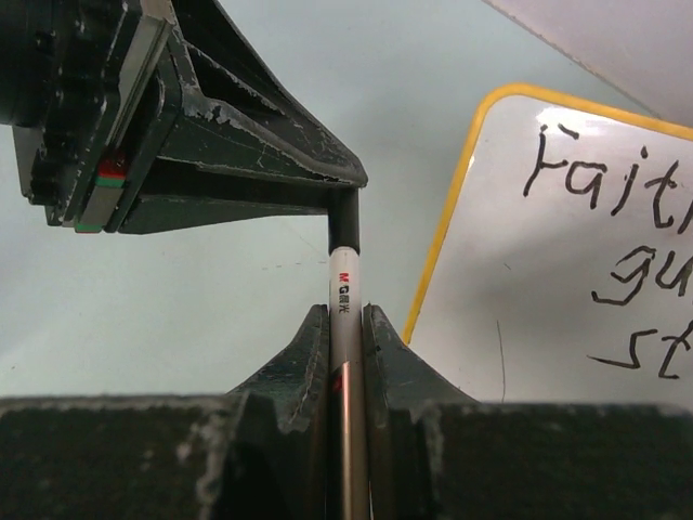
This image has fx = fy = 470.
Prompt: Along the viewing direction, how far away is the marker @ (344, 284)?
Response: Around 14.2 centimetres

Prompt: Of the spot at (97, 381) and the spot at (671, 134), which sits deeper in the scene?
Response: The spot at (97, 381)

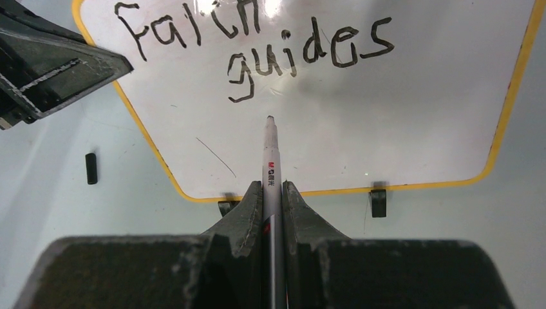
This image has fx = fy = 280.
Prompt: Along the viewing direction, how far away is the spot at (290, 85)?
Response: Around 20.6 centimetres

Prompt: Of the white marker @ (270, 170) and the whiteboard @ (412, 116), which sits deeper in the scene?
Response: The whiteboard

